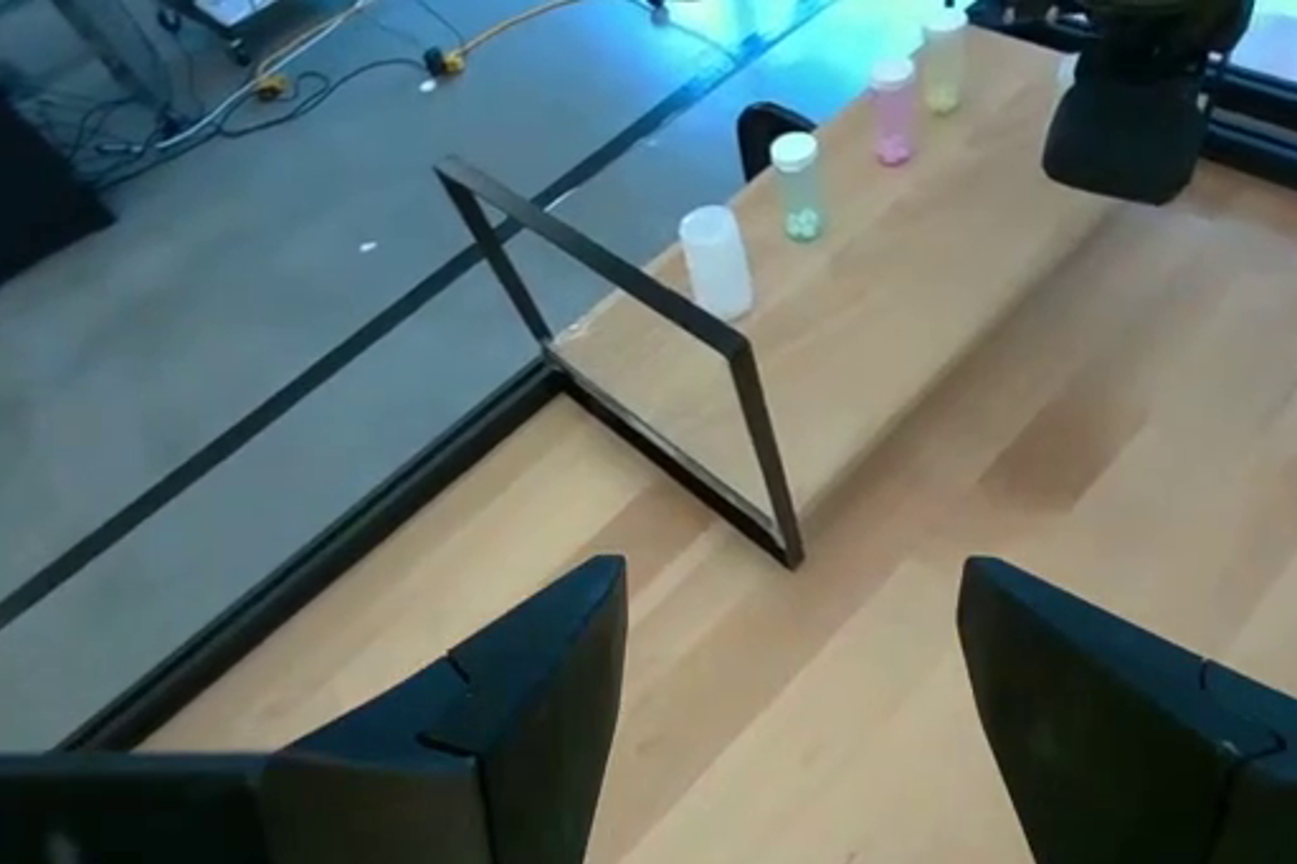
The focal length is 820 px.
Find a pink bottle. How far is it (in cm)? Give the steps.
Position in the image: (892, 74)
Endpoints: (891, 59), (899, 163)
Apparent span = √((899 - 891)² + (163 - 59)²) = 104 px
True span ≈ 6.1 cm
Depth = focal length × true span / apparent span = 820 × 6.1 / 104 = 48.1 cm
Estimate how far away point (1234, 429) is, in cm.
43.5
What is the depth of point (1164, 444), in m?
0.438
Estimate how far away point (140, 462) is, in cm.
179.7
